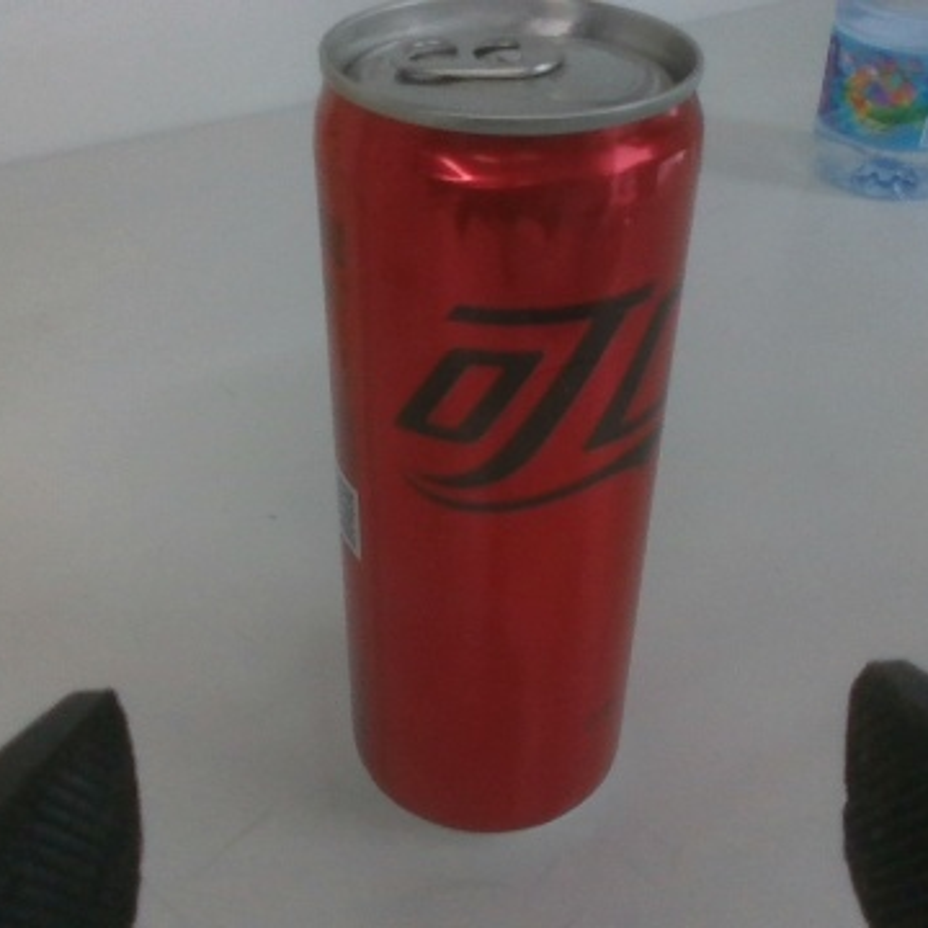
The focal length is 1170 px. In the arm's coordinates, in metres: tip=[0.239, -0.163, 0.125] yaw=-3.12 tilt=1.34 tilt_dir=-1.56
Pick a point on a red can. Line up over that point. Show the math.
Red can: at (506, 114)
Where the gripper would land: below the image
Offset right in the image: about 0.001 m
Offset up in the image: about 0.068 m
Image right, in the arm's axes = (cos(yaw), sin(yaw)) = (cos(-3.12), sin(-3.12)) = (-1.000, -0.022)
Image up, in the arm's axes = (-sin(yaw), cos(yaw)) = (0.022, -1.000)
Move = offset right * image right + offset up * image up = 0.001 * (-1.000, -0.022) + 0.068 * (0.022, -1.000) = (0.000, -0.068) m
Goal = tip + move = (0.239, -0.163) + (0.000, -0.068) = (0.239, -0.231) m
Length of the move = sqrt(0.000^2 + (-0.068)^2) = 0.068 m
Lined up to begin with (within 0.02 m)? 0.068 >= 0.02, so no
